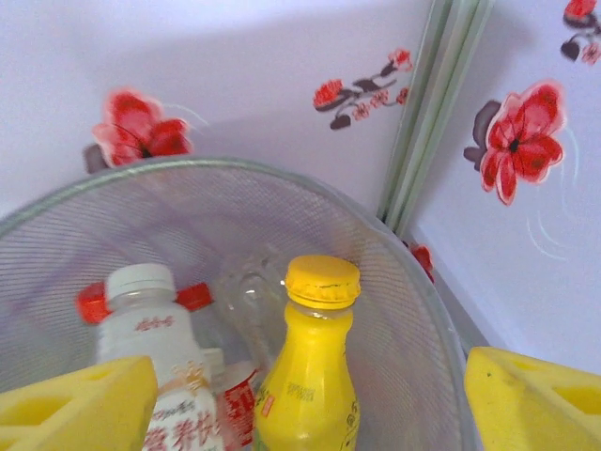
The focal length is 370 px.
When shrinking the frame from the left edge only, which survives the crop longest, the white bottle at (171, 340) or the yellow bottle at (310, 376)?
Answer: the yellow bottle
In a frame centered on the yellow bottle at (310, 376) with image x pointing right, is the x coordinate of the white bottle at (171, 340) negative or positive?
Answer: negative
